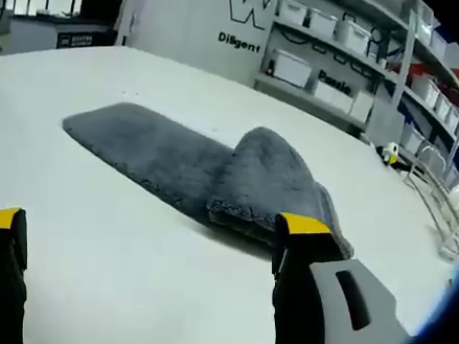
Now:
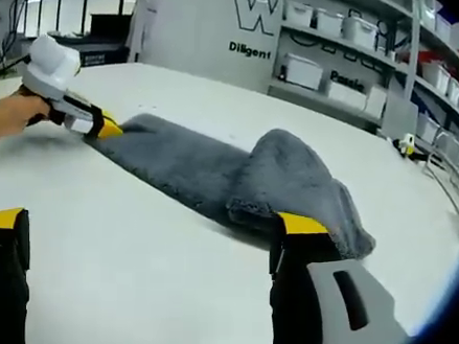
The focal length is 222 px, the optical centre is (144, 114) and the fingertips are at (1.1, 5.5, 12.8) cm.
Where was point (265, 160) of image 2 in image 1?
[248, 159]
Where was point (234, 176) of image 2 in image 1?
[216, 174]
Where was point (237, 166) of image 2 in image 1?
[220, 163]
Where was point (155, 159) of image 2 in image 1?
[136, 151]
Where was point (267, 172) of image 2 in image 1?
[250, 172]
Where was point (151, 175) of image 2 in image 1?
[131, 169]
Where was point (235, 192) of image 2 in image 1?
[217, 193]
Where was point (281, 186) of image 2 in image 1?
[264, 188]
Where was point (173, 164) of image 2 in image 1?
[155, 158]
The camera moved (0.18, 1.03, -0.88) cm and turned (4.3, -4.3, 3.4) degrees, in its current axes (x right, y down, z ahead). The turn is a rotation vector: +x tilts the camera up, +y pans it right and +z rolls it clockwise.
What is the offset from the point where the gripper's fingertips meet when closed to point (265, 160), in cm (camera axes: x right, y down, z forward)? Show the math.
Same point in image 1: (248, 159)
Lens distortion: too large to triangulate
Depth ≈ 24.7 cm
Right of the camera ≈ 15.3 cm
Down from the camera ≈ 5.9 cm
Offset = (right, down, depth) - fingertips = (15.3, 5.9, 24.7) - (1.1, 5.5, 12.8) = (14.2, 0.4, 11.9) cm
Would closing now pinch that exact spot? no
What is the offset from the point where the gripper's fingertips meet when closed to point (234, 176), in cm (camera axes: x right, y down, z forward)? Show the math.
Same point in image 1: (216, 174)
Lens distortion: too large to triangulate
Depth ≈ 28.3 cm
Right of the camera ≈ 12.6 cm
Down from the camera ≈ 8.7 cm
Offset = (right, down, depth) - fingertips = (12.6, 8.7, 28.3) - (1.1, 5.5, 12.8) = (11.5, 3.2, 15.5) cm
Would closing now pinch that exact spot? no
